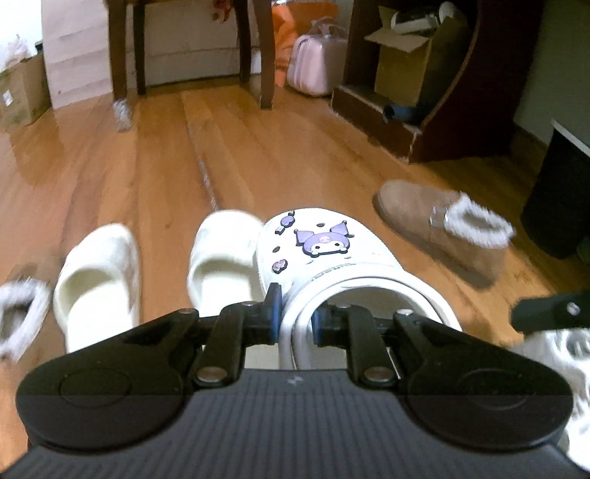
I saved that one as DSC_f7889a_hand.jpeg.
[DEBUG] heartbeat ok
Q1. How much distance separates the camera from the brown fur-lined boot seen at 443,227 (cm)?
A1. Around 37.3 cm.

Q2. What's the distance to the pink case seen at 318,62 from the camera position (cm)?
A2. Around 77.5 cm.

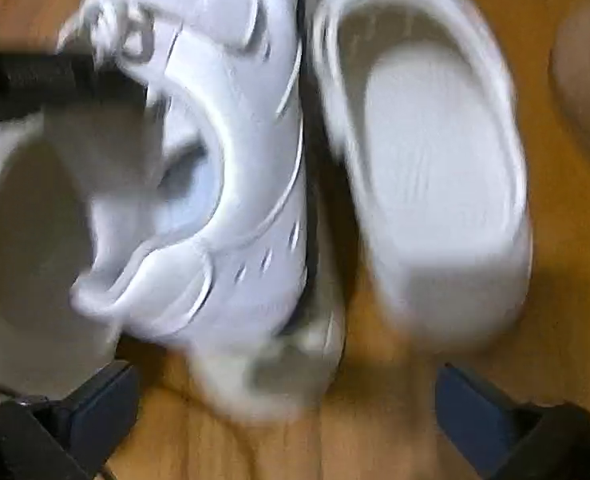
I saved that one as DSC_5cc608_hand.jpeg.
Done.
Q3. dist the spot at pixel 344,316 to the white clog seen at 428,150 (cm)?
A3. Around 10.2 cm.

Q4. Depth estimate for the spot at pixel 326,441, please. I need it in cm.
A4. Around 30.3 cm.

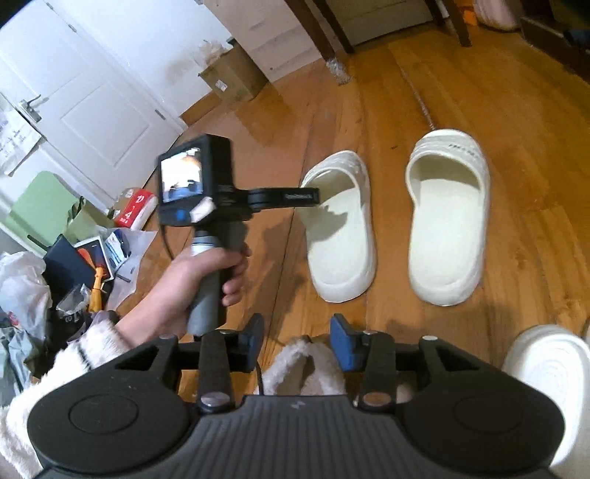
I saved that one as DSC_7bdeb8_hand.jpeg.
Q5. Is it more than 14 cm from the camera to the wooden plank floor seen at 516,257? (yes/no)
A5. Yes.

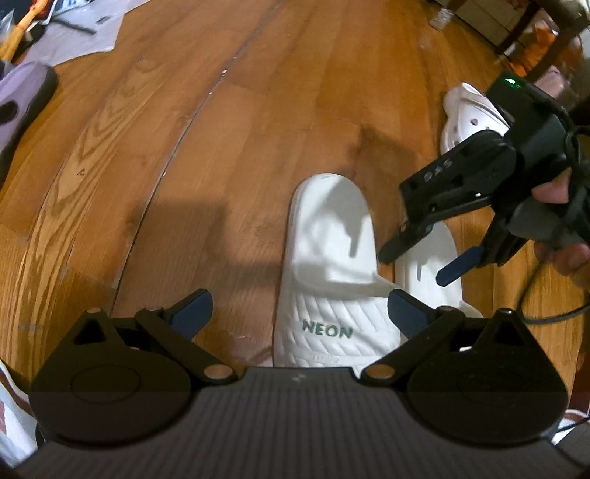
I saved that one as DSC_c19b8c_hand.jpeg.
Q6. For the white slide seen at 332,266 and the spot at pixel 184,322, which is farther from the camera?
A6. The white slide seen at 332,266.

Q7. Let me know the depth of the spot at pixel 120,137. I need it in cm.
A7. Around 25.7 cm.

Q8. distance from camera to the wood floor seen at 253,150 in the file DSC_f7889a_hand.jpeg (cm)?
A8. Around 58.6 cm.

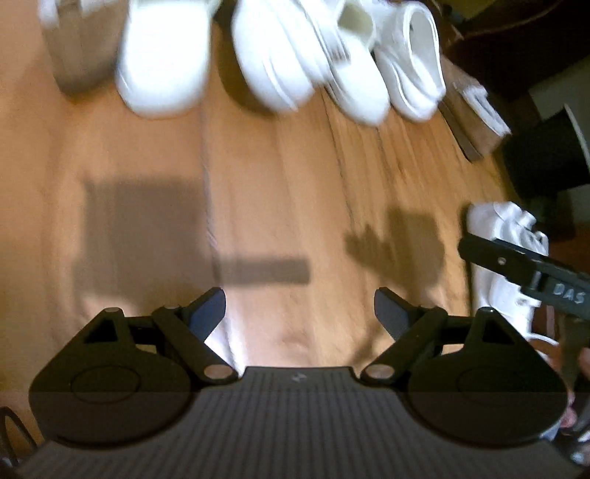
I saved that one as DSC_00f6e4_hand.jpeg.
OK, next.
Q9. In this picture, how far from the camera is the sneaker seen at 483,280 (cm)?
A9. Around 32.6 cm.

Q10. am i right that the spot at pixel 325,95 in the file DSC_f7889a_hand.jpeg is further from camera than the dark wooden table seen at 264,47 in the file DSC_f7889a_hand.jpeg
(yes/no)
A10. Yes.

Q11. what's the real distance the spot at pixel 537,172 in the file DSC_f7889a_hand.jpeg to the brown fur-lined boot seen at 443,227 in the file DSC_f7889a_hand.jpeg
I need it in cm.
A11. Around 70.9 cm.

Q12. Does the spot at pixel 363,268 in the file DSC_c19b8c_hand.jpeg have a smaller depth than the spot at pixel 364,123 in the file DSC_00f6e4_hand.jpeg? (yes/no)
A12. Yes.

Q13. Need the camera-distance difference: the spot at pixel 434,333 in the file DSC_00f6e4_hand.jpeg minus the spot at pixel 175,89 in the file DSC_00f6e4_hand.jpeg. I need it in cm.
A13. Around -10.5 cm.

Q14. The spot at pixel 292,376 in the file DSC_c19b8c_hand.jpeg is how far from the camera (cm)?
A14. Around 6.0 cm.

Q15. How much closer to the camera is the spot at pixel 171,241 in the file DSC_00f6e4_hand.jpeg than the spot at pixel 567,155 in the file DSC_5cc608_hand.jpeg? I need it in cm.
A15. 15.8 cm.

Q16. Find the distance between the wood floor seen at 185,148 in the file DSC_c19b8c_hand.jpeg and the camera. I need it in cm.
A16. Around 27.4 cm.

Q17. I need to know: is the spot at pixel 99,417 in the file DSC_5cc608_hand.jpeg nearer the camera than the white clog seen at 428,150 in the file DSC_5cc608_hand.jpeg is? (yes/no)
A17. Yes.

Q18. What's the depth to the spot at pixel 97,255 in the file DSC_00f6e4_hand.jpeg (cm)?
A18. Around 15.4 cm.

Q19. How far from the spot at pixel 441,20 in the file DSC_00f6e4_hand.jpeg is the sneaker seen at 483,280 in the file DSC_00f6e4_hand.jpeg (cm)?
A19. Around 65.6 cm.

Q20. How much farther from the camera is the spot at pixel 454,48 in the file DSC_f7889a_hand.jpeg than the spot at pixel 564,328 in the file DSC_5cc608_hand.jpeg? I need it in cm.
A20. 19.8 cm.

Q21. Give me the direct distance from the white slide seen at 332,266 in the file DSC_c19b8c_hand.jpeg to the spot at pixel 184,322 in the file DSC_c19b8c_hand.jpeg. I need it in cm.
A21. Around 17.1 cm.

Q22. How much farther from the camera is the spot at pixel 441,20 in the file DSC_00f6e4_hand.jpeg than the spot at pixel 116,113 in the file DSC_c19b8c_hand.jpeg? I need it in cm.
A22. 22.9 cm.

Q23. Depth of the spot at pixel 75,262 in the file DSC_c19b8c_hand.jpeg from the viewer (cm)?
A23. Around 20.7 cm.

